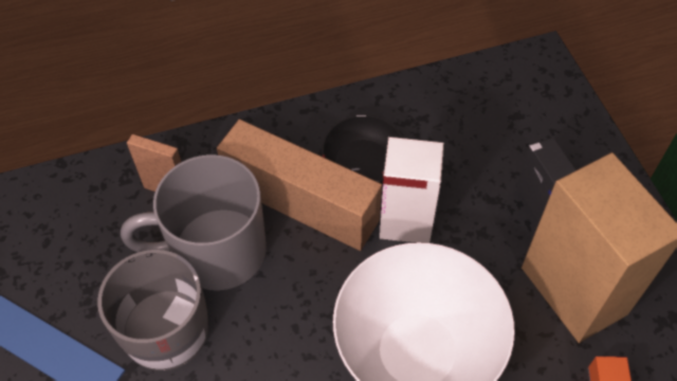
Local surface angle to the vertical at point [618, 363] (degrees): 89
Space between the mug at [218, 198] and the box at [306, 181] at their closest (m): 0.015
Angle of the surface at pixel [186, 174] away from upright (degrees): 1
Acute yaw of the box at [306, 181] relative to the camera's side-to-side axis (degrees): 29
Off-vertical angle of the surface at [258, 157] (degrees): 90
